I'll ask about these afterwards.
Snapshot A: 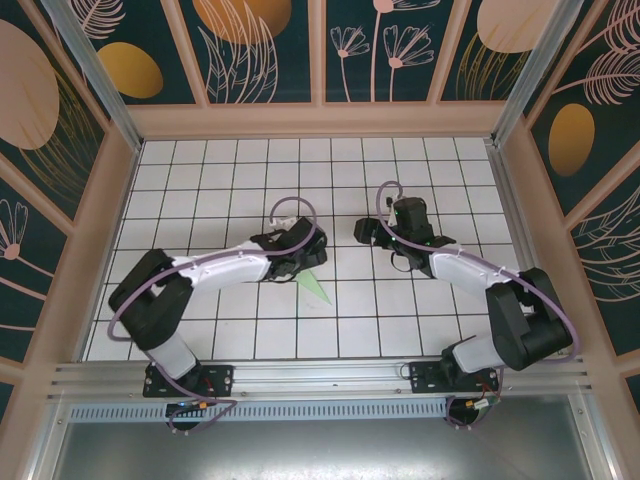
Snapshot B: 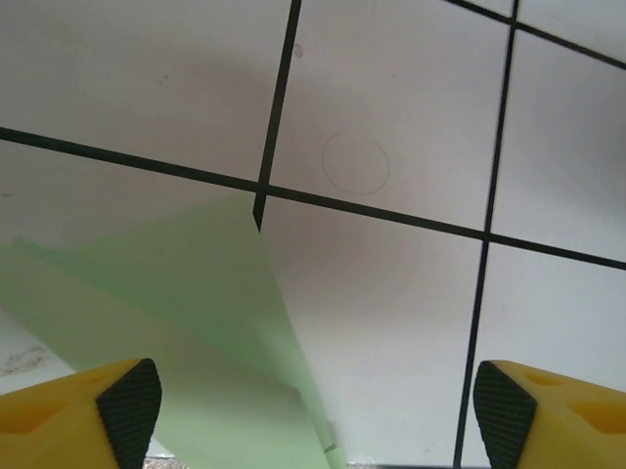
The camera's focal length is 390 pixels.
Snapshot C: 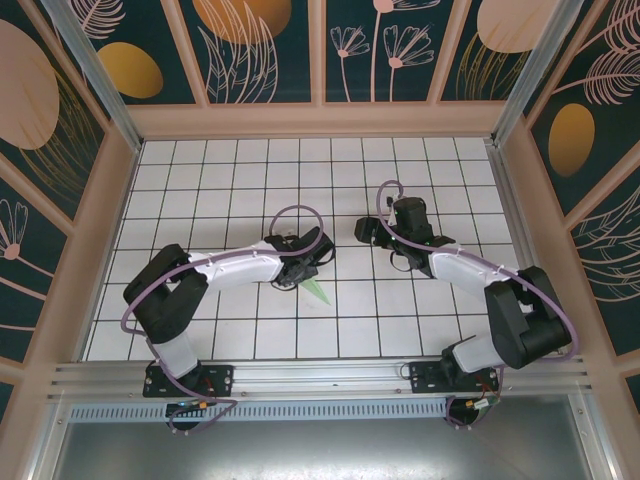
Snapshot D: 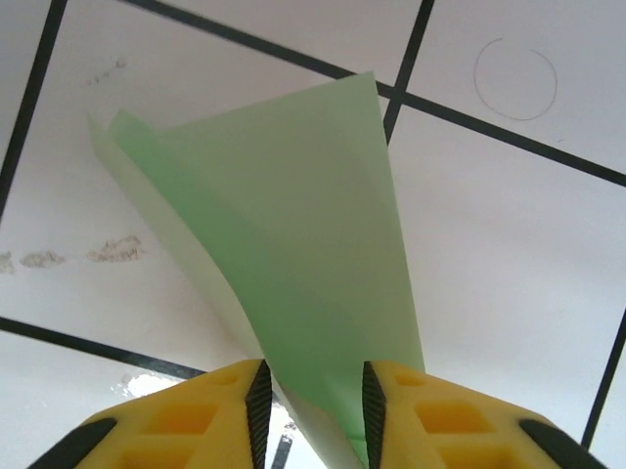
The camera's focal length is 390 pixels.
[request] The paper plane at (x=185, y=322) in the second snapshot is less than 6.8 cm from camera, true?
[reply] Nope.
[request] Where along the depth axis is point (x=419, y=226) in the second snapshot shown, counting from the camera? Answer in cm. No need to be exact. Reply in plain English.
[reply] Point (x=419, y=226) in the second snapshot shown sits 16 cm from the camera.
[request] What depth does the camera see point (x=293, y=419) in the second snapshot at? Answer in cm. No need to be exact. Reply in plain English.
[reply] The distance from the camera to point (x=293, y=419) in the second snapshot is 14 cm.
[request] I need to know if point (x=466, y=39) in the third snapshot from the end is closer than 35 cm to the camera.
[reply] Yep.
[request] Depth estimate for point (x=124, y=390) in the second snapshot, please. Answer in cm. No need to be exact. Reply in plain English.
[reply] The estimated depth of point (x=124, y=390) in the second snapshot from the camera is 8 cm.
